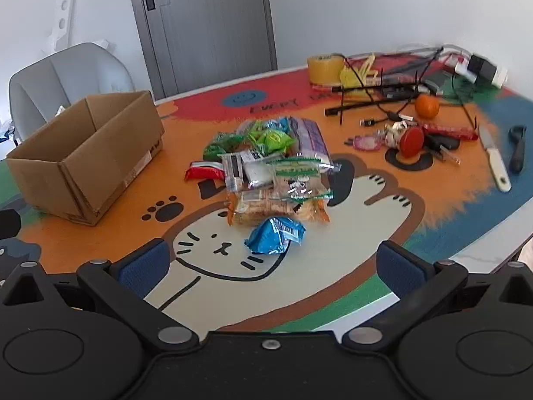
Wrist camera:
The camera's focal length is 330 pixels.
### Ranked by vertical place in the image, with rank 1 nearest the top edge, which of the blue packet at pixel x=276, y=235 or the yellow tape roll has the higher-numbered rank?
the blue packet

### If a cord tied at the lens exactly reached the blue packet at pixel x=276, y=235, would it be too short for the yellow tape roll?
yes

